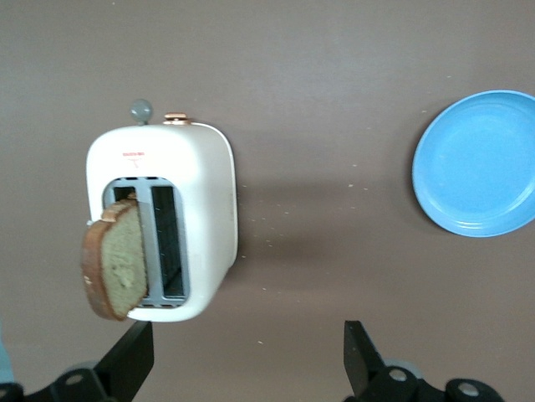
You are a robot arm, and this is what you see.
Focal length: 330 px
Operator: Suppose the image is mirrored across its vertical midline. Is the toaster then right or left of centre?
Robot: right
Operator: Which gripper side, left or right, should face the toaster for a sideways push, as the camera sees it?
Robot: left
